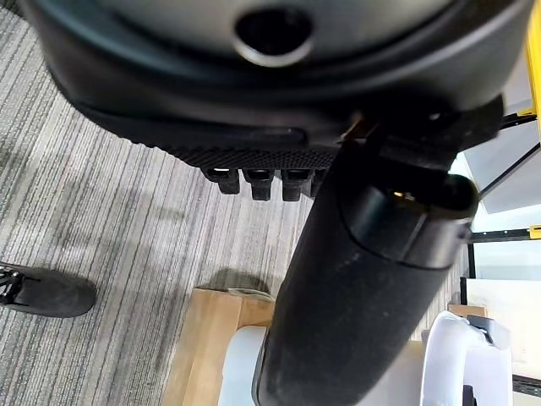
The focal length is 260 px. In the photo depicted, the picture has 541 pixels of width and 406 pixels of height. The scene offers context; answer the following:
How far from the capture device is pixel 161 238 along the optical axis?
1.888ft

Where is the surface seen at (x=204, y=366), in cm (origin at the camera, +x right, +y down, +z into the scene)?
(-14.1, 27.8, 47.1)

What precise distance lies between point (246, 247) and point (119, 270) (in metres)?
0.304

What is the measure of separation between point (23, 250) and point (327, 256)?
58.8 centimetres

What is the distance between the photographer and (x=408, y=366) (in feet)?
0.778

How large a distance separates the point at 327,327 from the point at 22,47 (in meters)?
0.695

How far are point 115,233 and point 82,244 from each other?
5.6 cm

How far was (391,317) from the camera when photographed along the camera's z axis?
0.068 m

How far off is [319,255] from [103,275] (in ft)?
1.883

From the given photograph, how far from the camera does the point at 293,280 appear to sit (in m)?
0.077

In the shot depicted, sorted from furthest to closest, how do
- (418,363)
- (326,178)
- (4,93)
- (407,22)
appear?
1. (4,93)
2. (418,363)
3. (326,178)
4. (407,22)

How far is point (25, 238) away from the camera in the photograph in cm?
44.0

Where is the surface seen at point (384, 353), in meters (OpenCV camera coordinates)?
(0.029, 0.039, 0.073)

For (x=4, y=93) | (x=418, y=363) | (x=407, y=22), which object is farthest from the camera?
(x=4, y=93)

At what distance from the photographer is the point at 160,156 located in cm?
59.7

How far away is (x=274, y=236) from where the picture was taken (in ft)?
2.608

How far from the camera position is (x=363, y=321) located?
69mm

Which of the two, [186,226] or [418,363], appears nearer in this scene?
[418,363]

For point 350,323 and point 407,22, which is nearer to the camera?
point 407,22

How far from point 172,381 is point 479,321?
55.9cm

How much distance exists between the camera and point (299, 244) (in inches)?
2.99

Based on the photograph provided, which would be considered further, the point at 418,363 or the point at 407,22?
the point at 418,363

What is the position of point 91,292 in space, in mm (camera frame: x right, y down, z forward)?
(-356, 146, 483)
